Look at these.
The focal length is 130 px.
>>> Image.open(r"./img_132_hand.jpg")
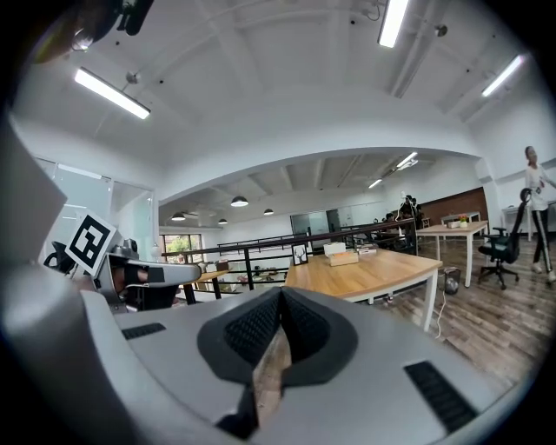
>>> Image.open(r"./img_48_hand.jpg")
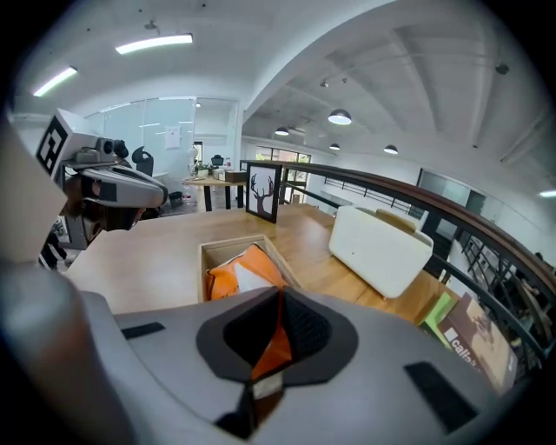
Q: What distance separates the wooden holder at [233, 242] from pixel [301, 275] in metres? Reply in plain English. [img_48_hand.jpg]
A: The wooden holder at [233, 242] and pixel [301, 275] are 0.16m apart.
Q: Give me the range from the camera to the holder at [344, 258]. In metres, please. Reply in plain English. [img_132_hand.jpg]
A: The distance from the camera to the holder at [344, 258] is 0.99m.
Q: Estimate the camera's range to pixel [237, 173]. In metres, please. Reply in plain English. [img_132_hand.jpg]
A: Pixel [237, 173] is at a depth of 2.09m.
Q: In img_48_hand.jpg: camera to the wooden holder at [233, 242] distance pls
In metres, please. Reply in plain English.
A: In camera coordinates, the wooden holder at [233, 242] has a depth of 0.21m.
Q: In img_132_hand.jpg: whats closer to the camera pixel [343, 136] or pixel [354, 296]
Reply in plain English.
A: Between pixel [343, 136] and pixel [354, 296], the one closer to the camera is pixel [354, 296].
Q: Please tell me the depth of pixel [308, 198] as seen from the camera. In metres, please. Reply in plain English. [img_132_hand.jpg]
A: The range from the camera to pixel [308, 198] is 7.45m.
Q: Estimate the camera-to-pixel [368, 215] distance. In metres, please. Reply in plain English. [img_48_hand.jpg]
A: Relative to the camera, pixel [368, 215] sits at a depth of 0.25m.
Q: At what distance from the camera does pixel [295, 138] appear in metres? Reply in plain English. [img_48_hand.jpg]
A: Relative to the camera, pixel [295, 138] sits at a depth of 5.84m.
